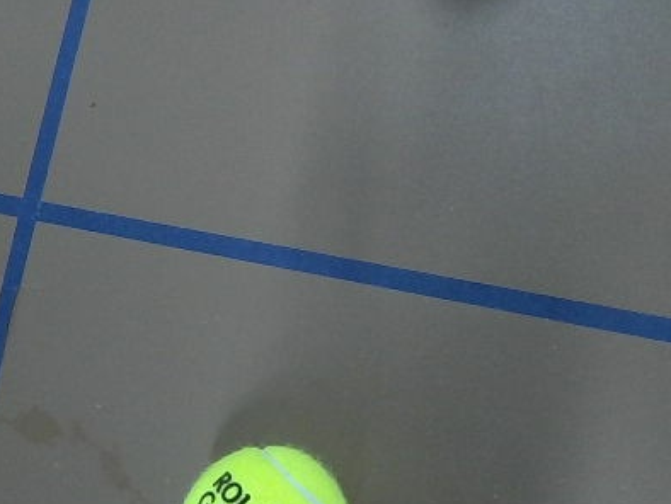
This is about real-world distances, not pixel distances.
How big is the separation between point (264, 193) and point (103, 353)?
4.30 inches

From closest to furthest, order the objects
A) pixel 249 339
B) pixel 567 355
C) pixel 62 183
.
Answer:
pixel 567 355
pixel 249 339
pixel 62 183

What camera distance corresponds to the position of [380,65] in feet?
1.200

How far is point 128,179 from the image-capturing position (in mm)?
385

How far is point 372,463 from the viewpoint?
1.143 ft

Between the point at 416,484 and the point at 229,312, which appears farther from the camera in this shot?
the point at 229,312

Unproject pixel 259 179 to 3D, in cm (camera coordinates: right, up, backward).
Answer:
(-3.6, 3.4, -37.2)

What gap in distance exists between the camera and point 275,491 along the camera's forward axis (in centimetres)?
29.8

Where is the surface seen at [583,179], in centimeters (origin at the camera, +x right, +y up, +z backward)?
(10.9, 3.2, -34.3)

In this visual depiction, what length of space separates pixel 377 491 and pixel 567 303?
4.60 inches

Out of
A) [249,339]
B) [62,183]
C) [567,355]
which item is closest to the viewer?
[567,355]

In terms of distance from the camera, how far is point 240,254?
1.212 feet

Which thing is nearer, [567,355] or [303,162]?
[567,355]

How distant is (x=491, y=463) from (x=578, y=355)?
0.196 feet

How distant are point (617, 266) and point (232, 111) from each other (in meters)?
0.191

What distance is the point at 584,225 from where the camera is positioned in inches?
13.41

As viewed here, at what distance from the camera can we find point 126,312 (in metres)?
0.378

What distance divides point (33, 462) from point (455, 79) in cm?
27.0

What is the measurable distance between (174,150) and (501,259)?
0.164 m

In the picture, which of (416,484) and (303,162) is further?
(303,162)

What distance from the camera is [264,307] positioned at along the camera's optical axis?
36.5 centimetres

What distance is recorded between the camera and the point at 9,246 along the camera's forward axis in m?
0.394

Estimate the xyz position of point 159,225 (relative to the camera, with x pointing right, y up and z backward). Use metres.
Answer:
(-0.085, 0.013, -0.379)
